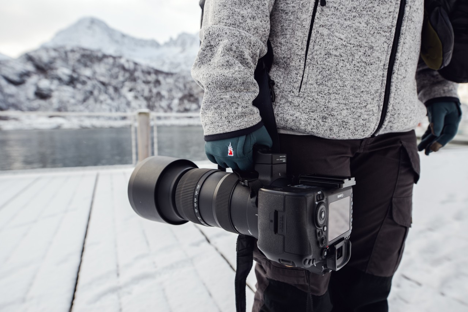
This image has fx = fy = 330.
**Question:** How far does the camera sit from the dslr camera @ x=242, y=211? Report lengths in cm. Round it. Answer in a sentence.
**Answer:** The dslr camera @ x=242, y=211 lies at roughly 51 centimeters from the camera.

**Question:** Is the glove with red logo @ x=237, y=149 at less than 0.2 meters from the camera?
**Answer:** No

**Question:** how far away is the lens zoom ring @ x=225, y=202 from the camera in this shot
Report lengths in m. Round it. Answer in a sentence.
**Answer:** The lens zoom ring @ x=225, y=202 has a depth from the camera of 0.54 meters.

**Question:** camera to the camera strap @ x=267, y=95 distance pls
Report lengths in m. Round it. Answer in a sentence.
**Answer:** The depth of the camera strap @ x=267, y=95 is 0.51 meters.

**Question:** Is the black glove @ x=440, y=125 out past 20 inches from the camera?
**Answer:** Yes

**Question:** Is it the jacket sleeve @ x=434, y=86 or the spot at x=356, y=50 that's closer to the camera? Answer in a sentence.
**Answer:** In this photo, of the jacket sleeve @ x=434, y=86 and the spot at x=356, y=50, the one closer to the camera is the spot at x=356, y=50.

